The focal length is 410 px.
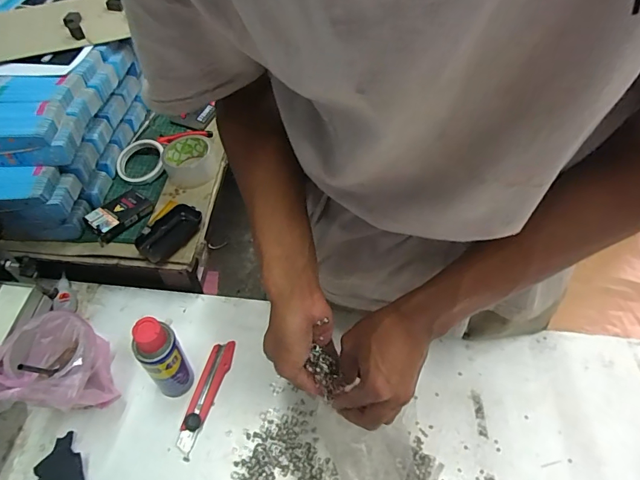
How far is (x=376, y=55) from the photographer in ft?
0.696

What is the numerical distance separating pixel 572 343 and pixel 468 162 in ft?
1.692

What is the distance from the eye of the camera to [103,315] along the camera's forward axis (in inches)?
25.11

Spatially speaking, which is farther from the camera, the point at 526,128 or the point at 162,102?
the point at 162,102

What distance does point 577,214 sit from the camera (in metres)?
0.355

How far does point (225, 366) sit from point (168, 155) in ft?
1.244

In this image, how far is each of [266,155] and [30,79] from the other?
18.34 inches

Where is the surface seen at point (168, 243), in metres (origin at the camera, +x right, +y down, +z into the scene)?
(-0.241, 0.005, 0.619)

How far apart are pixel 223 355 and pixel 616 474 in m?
0.521

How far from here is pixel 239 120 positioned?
410 mm

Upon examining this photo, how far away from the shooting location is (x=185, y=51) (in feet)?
1.032

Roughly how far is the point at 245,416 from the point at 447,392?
0.940 ft

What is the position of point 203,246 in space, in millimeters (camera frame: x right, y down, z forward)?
(-189, 10, 639)

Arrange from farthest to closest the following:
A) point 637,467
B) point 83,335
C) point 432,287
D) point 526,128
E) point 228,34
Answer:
point 637,467 > point 83,335 > point 432,287 > point 228,34 > point 526,128

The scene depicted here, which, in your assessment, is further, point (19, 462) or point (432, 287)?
point (19, 462)

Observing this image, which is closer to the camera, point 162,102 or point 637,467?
point 162,102

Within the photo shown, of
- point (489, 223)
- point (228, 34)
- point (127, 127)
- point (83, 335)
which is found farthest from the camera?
point (127, 127)

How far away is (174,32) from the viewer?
0.297 m

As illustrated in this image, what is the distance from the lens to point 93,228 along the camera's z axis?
23.99 inches

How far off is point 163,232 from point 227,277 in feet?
2.858

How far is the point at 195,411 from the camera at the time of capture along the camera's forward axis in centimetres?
55.7

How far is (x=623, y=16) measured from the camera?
0.625 ft

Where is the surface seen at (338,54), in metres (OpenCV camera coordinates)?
(0.009, -0.104, 0.227)
